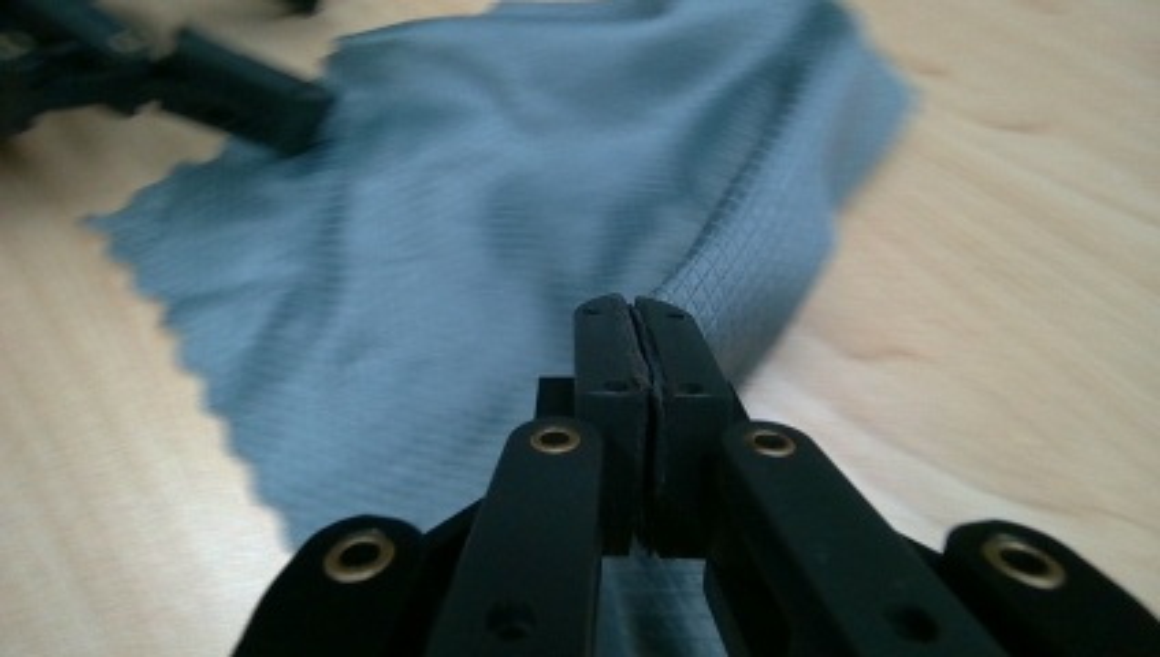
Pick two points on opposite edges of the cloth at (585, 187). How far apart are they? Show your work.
Actual size ~ 21.1 cm
Endpoints: (199, 374), (869, 51)
Size in the image = sqrt((869 - 199)**2 + (374 - 51)**2) = 744 px
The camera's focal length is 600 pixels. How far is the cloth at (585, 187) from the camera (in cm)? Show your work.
Distance from the camera = focal length * actual size / size in the image = 600 * 21.1 / 744 = 17.0 cm
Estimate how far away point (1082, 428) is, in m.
0.141
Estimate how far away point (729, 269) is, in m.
0.127
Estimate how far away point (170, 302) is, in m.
0.153
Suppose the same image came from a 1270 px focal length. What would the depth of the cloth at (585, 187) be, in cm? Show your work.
Distance from the camera = focal length * actual size / size in the image = 1270 * 21.1 / 744 = 36.0 cm
